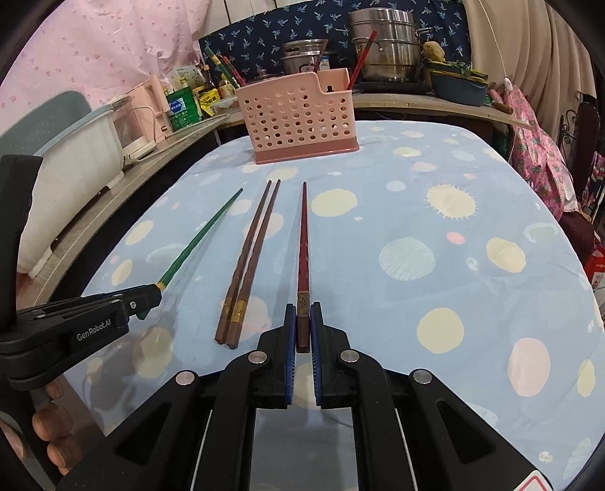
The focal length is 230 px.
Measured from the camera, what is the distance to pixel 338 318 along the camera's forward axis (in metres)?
0.160

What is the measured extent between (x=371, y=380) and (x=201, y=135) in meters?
0.661

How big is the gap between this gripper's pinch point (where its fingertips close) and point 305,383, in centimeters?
4.4

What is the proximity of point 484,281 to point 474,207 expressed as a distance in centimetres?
10.7

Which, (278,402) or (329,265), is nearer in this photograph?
(278,402)

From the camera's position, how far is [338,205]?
253mm

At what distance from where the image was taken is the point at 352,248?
0.205 m

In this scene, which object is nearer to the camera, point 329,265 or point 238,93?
point 329,265

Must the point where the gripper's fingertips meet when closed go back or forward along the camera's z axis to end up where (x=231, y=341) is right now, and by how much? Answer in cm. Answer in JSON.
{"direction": "forward", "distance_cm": 2.7}

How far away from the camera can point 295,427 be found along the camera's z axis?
11.0cm

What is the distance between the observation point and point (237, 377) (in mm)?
62

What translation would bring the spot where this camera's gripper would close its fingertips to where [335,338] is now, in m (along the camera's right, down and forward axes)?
(0.011, -0.004, -0.042)

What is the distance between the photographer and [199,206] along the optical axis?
326mm

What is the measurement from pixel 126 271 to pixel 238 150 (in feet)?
1.213

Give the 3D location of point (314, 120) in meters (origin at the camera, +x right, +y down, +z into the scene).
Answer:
(0.016, -0.212, 0.330)

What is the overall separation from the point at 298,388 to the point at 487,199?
28.3cm

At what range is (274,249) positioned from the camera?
0.733 ft

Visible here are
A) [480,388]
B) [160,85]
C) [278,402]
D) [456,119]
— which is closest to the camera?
[278,402]

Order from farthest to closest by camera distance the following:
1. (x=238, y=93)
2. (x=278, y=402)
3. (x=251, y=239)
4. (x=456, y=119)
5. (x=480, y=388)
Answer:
1. (x=456, y=119)
2. (x=238, y=93)
3. (x=251, y=239)
4. (x=480, y=388)
5. (x=278, y=402)

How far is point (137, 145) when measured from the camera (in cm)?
50.8

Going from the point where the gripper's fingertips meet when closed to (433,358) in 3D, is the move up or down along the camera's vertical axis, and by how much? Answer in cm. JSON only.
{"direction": "down", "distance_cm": 3.0}

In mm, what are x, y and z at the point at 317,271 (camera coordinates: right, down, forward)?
(11, 15, 194)

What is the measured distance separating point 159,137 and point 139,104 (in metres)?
0.152

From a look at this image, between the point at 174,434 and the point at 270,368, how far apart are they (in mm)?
40

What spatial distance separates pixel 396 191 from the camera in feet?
0.832

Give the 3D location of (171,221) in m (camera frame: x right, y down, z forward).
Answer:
(-0.203, -0.050, 0.316)

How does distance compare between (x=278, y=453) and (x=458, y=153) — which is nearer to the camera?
(x=278, y=453)
